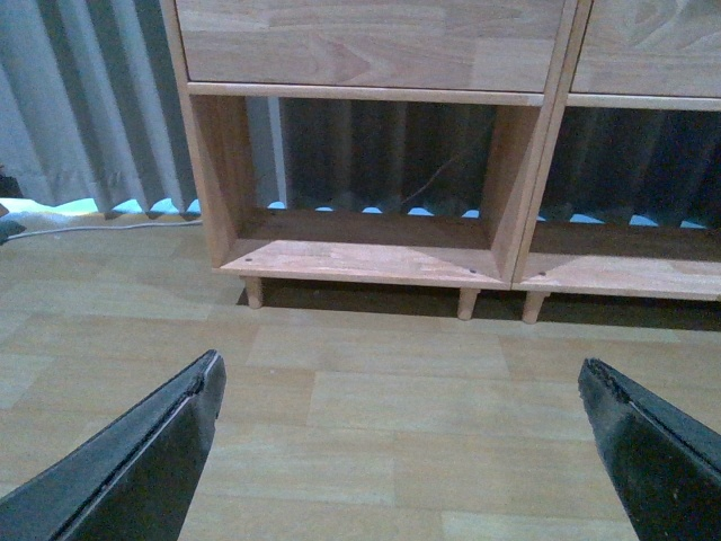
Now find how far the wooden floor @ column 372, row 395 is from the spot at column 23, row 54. 114.4 cm
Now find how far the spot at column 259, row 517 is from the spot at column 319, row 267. 48.1 cm
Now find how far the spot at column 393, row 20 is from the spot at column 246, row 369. 62.0 cm
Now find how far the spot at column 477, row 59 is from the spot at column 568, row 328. 56.2 cm
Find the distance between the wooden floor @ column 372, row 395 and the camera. 77.9 cm
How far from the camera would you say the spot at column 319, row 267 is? 93.3 cm
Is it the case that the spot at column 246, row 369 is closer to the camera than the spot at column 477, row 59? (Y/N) N
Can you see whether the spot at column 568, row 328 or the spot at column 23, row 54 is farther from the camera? The spot at column 23, row 54
